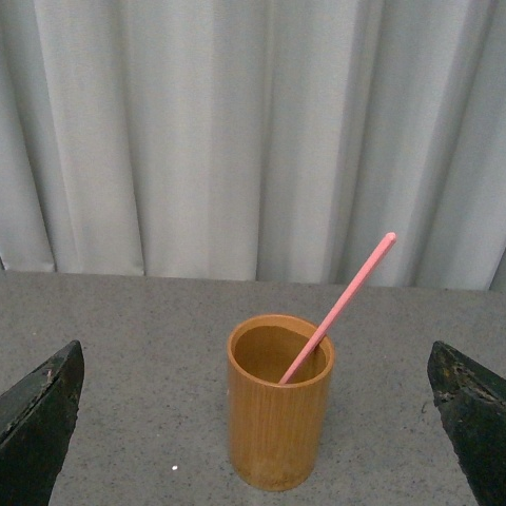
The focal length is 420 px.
**Judging by the camera image, is 'the gripper is not to the right of the thin pink chopstick at (385, 245)' false or true?**
True

**Taking max over x of the image's centre point and the thin pink chopstick at (385, 245), which would be picked, the centre or the object?**
The object

